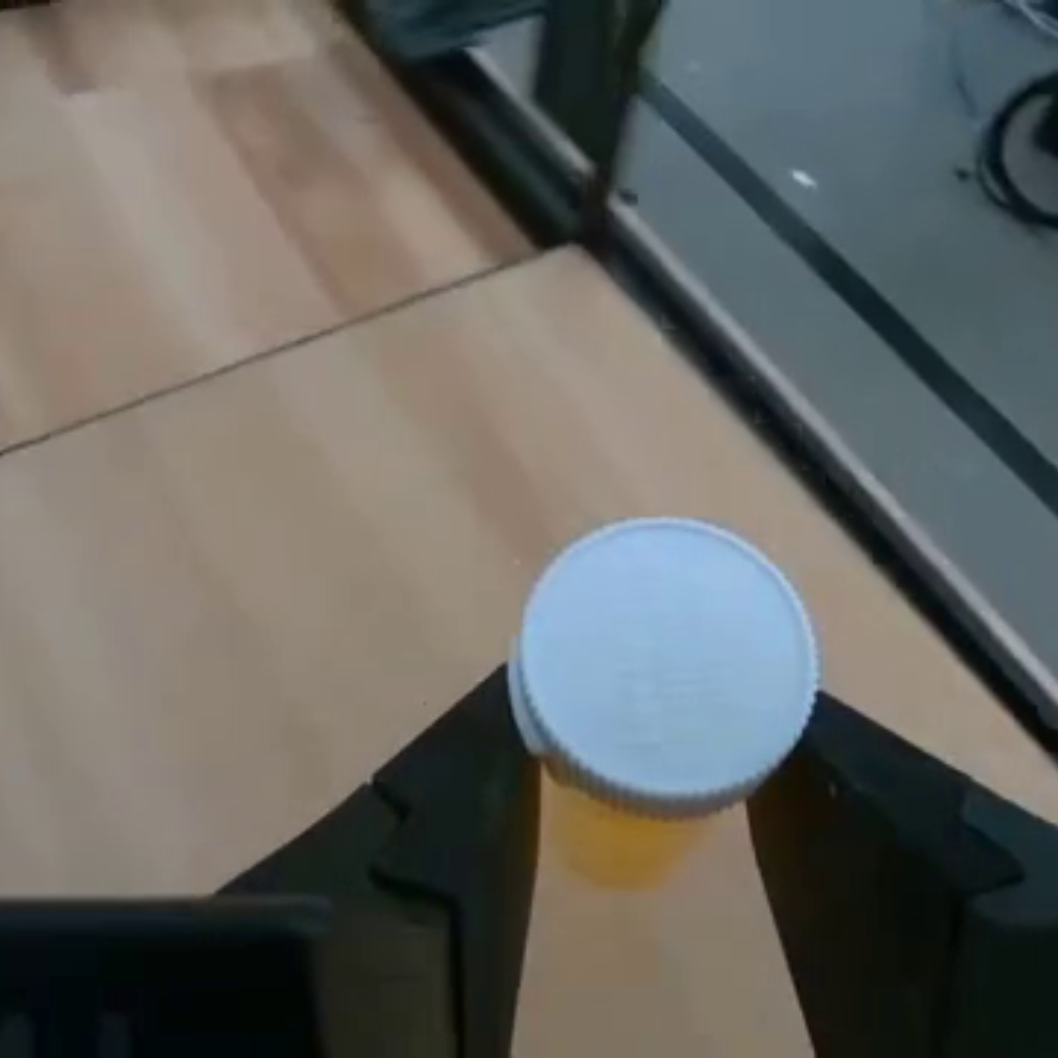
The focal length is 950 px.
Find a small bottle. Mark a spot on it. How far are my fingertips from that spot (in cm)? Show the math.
Where the fingertips would meet: at (654, 697), depth ≈ 10.9 cm
Small bottle: at (639, 800), depth ≈ 7.8 cm
Ahead = object depth - fingertip depth = 7.8 - 10.9 = -3.1 cm
Right of the fingertips ≈ -0.4 cm
Down from the fingertips ≈ 0.3 cm
Distance = √(ahead² + right² + down²) = √((-3.1)² + (-0.4)² + 0.3²) = 3.1 cm
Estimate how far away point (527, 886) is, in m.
0.091
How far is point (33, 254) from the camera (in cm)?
28.0
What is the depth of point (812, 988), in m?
0.084
